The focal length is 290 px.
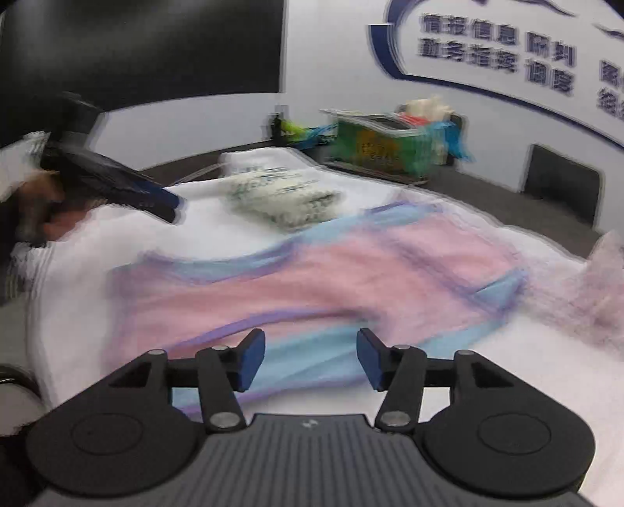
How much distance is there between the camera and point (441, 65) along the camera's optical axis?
186.9 cm

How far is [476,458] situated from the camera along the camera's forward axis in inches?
1.61

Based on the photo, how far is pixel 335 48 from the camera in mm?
2364

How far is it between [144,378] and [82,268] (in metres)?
0.360

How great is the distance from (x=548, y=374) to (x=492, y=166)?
7.855 ft

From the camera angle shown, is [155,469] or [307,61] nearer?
[155,469]

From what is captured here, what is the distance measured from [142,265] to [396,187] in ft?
1.641

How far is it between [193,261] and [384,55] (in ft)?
9.075

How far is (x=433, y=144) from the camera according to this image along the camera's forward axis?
27.26 inches

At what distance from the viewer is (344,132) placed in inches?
28.34

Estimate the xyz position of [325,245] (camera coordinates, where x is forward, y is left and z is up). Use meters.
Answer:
(0.376, -0.018, 0.026)

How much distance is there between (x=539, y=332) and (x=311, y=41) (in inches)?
119.35

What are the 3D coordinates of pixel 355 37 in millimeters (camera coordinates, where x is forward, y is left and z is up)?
(2177, -436, 2219)

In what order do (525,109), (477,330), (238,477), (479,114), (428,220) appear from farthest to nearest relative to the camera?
(479,114) > (525,109) > (428,220) > (477,330) > (238,477)

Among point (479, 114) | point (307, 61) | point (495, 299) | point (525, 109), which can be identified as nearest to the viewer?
point (495, 299)

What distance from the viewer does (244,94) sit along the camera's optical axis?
2.144 metres

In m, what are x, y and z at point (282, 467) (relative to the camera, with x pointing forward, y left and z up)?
(0.041, 0.005, -0.034)

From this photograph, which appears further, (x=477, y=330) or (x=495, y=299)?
(x=495, y=299)

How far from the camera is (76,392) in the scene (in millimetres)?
169

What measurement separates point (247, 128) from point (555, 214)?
237.9 centimetres

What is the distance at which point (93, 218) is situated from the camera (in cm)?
43.6

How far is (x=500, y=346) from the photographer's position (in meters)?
0.237

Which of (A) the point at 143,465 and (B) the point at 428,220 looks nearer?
(A) the point at 143,465
